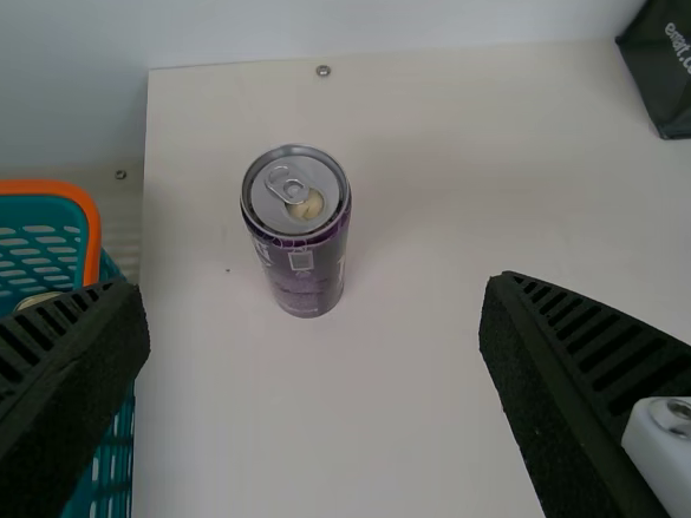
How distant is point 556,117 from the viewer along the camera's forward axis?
446 mm

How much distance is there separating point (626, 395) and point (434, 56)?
1.502 ft

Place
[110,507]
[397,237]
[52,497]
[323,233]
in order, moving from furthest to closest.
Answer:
[397,237], [110,507], [323,233], [52,497]

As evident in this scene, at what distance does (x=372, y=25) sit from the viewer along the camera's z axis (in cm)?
43.5

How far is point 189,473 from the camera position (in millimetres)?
324

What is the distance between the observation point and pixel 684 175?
1.401ft

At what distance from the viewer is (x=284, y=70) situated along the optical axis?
0.453 metres

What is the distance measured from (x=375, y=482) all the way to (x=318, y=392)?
7.3cm

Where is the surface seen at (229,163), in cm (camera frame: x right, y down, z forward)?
(-10.4, -8.6, 41.3)

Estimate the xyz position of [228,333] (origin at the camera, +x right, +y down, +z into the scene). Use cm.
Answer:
(-9.1, 5.8, 35.9)

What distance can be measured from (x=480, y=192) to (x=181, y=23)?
1.012ft

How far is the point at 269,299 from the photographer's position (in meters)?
0.371

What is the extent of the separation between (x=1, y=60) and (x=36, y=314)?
0.454 m

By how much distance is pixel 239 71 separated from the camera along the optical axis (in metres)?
0.450

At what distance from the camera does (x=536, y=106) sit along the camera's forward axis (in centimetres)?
44.9

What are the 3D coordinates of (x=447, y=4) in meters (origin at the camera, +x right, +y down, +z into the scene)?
(0.095, -0.239, 0.423)

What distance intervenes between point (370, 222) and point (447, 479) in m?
0.207

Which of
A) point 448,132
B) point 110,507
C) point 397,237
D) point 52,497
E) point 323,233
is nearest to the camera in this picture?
point 52,497

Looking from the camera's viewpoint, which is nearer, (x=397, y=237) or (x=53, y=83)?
(x=397, y=237)

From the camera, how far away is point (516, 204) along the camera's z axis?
16.11 inches

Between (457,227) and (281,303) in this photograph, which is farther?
(457,227)

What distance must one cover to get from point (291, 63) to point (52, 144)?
0.301m

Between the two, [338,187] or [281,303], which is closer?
[338,187]
